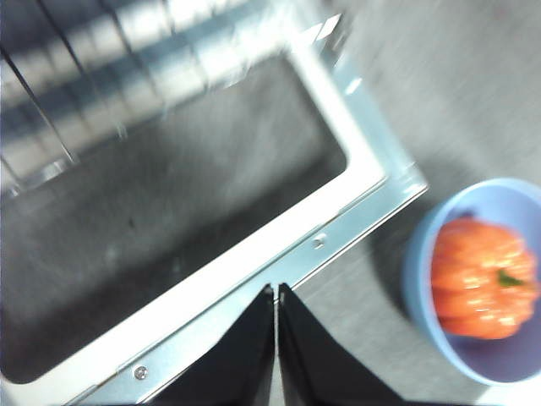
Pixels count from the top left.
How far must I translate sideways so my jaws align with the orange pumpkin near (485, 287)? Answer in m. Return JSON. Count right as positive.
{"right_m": 0.135}
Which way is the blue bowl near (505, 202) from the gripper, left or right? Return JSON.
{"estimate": "right"}
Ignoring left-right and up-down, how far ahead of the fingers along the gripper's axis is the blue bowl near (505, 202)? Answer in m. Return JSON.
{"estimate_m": 0.166}
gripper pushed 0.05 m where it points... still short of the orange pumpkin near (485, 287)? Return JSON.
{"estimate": true}
